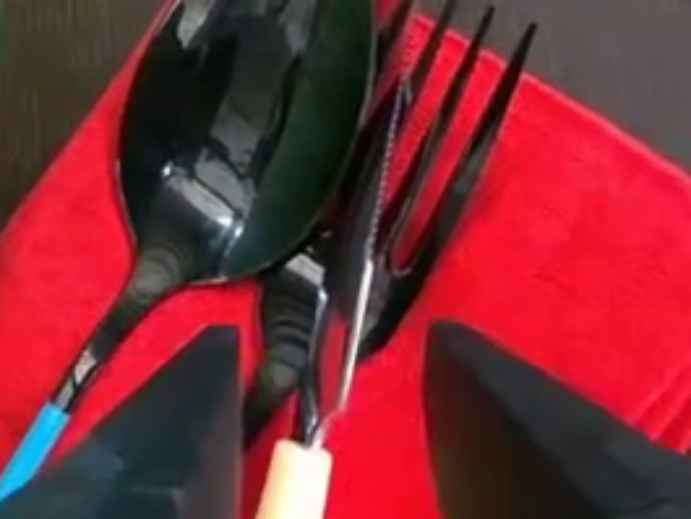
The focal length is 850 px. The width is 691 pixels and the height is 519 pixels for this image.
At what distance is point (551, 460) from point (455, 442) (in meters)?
0.022

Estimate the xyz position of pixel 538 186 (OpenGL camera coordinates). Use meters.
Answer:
(0.031, 0.012, -0.144)

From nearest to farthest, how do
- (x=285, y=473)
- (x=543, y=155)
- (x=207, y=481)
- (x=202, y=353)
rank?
(x=207, y=481)
(x=202, y=353)
(x=285, y=473)
(x=543, y=155)

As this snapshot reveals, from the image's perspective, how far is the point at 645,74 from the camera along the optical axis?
0.152 m

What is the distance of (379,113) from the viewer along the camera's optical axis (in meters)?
0.146

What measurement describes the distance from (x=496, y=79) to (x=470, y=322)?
42 millimetres

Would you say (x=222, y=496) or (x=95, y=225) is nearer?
(x=222, y=496)

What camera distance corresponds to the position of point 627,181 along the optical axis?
141mm

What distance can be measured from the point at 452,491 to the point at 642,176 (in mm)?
70

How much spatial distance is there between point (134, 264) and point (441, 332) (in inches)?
2.66

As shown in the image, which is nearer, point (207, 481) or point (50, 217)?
point (207, 481)

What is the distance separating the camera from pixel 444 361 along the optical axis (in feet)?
0.314

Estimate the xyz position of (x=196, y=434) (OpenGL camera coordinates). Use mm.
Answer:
(-13, -15, -72)

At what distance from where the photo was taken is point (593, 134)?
143 millimetres

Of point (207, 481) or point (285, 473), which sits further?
point (285, 473)

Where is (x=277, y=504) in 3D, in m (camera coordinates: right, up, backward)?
(-0.010, -0.034, -0.120)

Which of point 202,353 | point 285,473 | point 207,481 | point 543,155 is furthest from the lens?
point 543,155

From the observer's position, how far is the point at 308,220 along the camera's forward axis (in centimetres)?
14.1

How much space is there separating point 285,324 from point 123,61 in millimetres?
63

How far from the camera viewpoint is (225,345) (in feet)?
0.317

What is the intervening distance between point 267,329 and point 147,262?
24 mm

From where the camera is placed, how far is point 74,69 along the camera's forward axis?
0.164 meters

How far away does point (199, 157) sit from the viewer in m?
0.139
